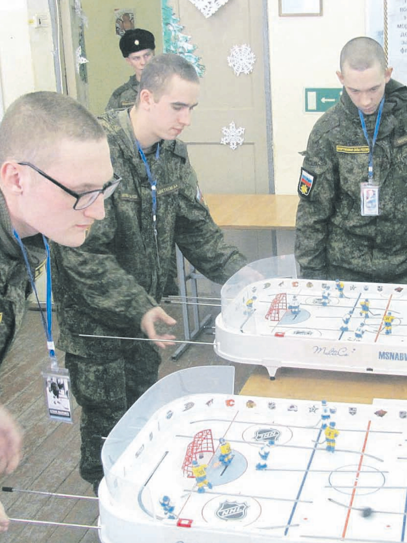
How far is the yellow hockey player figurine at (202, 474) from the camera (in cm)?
156.7
